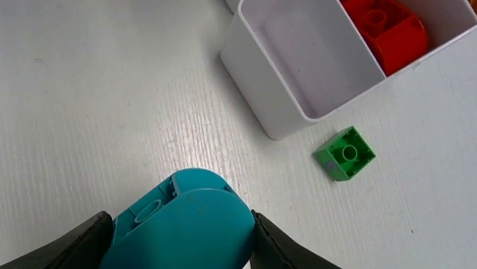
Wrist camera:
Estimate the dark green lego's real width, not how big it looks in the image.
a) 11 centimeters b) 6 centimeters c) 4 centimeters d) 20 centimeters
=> c)
